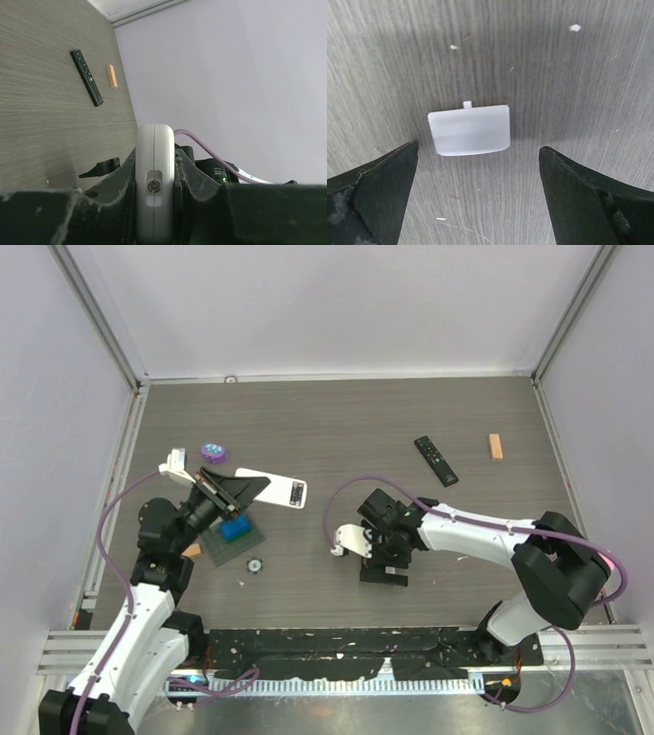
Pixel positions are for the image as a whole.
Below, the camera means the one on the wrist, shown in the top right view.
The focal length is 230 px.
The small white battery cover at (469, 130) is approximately 2.0 inches in width.
